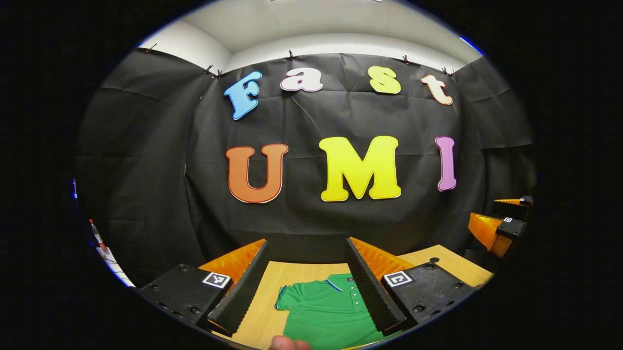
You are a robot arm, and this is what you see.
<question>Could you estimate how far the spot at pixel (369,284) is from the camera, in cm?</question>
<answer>Roughly 7.0cm.</answer>
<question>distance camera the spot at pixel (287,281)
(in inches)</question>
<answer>It's roughly 17.3in from the lens.</answer>
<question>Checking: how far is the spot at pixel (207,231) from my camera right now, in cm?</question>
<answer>It's roughly 63.3cm from the lens.</answer>
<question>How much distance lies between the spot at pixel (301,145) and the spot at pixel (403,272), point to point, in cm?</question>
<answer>About 61.6cm, straight-line.</answer>
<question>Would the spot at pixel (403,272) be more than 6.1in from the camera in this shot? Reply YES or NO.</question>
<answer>NO</answer>
